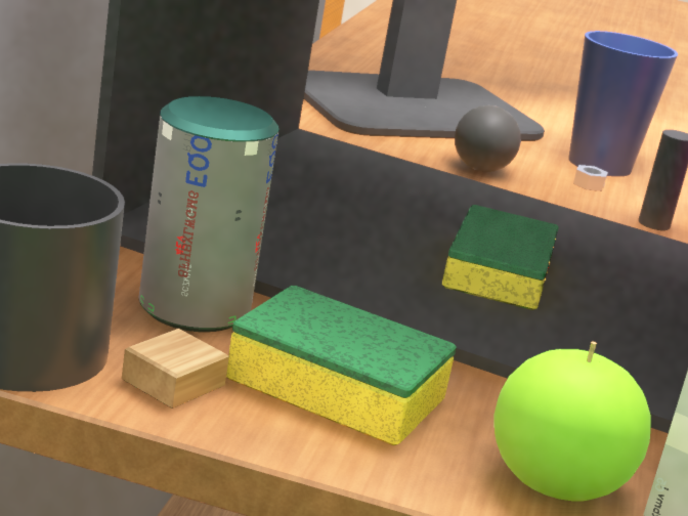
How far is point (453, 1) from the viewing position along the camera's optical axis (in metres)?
1.21

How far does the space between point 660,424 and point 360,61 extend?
0.75 metres

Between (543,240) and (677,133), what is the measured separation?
221 millimetres

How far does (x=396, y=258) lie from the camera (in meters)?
0.86

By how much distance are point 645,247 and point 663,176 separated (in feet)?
0.26

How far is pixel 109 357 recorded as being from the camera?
2.236 ft

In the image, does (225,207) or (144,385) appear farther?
(225,207)

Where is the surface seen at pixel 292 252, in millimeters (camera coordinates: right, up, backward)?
(-34, 4, -835)

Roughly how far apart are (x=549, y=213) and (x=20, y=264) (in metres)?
0.50

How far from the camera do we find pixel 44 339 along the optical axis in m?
0.63

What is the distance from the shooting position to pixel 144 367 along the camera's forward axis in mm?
648

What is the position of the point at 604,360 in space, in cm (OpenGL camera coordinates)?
(12.7, -5.0, -61.8)

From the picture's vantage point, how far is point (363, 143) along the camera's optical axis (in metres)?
1.11

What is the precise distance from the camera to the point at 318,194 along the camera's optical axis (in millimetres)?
946

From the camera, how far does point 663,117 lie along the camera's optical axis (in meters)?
1.38
